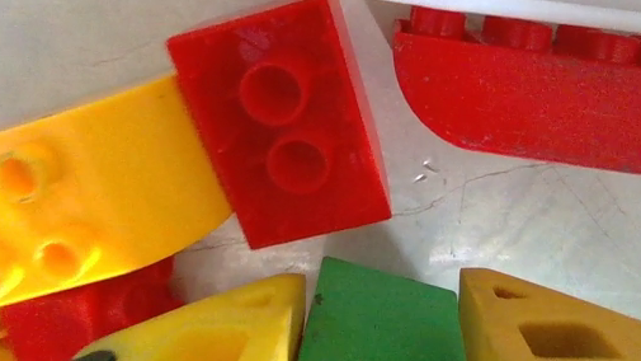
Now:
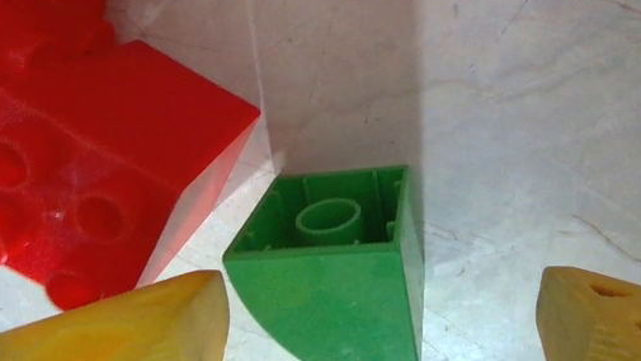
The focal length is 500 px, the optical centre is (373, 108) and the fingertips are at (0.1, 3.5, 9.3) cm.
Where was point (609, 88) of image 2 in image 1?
[556, 219]
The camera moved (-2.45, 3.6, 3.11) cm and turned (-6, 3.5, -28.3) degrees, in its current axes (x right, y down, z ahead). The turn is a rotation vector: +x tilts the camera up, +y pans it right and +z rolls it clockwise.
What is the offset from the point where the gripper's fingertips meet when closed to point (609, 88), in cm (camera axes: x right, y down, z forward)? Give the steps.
In image 1: (556, 219)
Lens distortion: small
Without the rotation = (556, 219) rotated by (6, -3.5, 28.3) degrees = (461, 228)
Parallax in x = 461 - 609 = -148 px
Pixels from centre = 461 - 373 = 88 px
Depth = (focal length * move right - pixels from centre * move ahead) / parallax = (500 * (-2.45) - 88 * 3.11) / (-148) = (-1225 - 273.68) / (-148) = -1498.68 / (-148) = 10.1 cm
Right of the camera = (x - centre x) * depth / focal length = (609 - 373) * 10.1 / 500 = 4.8 cm
Down from the camera = (y - centre y) * depth / focal length = (88 - 108) * 10.1 / 500 = -0.4 cm
From the fingertips = (right, down, depth) - fingertips = (4.8, -0.4, 10.1) - (0.1, 3.5, 9.3) = (4.7, -3.9, 0.8) cm
Between the fingers? no
